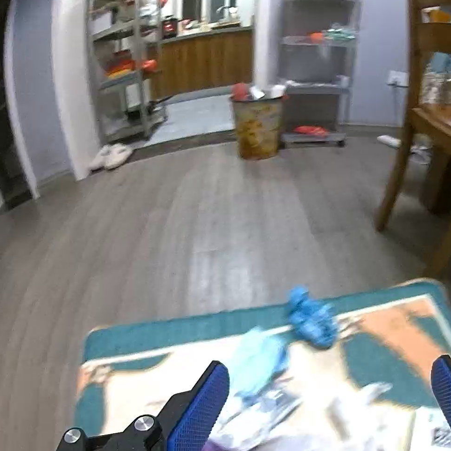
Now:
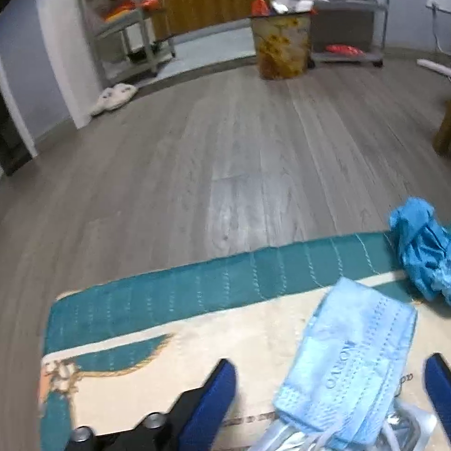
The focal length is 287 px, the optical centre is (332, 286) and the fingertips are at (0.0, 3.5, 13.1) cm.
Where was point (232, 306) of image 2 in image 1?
[203, 341]
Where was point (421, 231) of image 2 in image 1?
[298, 304]
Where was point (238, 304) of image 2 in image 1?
[207, 340]
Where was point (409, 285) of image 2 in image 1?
[294, 333]
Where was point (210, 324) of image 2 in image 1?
[194, 347]
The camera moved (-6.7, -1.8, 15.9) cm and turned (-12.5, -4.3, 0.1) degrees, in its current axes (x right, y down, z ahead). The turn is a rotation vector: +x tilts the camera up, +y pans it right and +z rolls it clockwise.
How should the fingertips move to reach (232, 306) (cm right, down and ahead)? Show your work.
Match in image 1: (203, 341)
Lens distortion: too large to triangulate
Estimated depth ~ 16.7 cm
Right of the camera ~ -6.1 cm
Down from the camera ~ 1.2 cm
From the fingertips = (right, down, depth) - fingertips = (-6.1, 1.2, 16.7) - (0.0, 3.5, 13.1) = (-6.1, -2.3, 3.6) cm
Would closing now pinch that exact spot? no
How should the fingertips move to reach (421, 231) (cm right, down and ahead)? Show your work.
Match in image 1: (298, 304)
Lens distortion: small
Without the rotation = (298, 304) rotated by (12.5, 4.3, -0.1) degrees = (320, 241)
Disparity in x = 320 - 421 = -101 px
Pixels from centre = 320 - 332 = -12 px
Depth = (focal length * move right - pixels from centre * move ahead) / disparity = (287 * (-6.7) - (-12) * 15.9) / (-101) = (-1922.9 - (-190.8)) / (-101) = -1732.1 / (-101) = 17.1 cm
Right of the camera ~ 5.6 cm
Down from the camera ~ -3.4 cm
From the fingertips = (right, down, depth) - fingertips = (5.6, -3.4, 17.1) - (0.0, 3.5, 13.1) = (5.6, -6.9, 4.0) cm
Would closing now pinch that exact spot? no
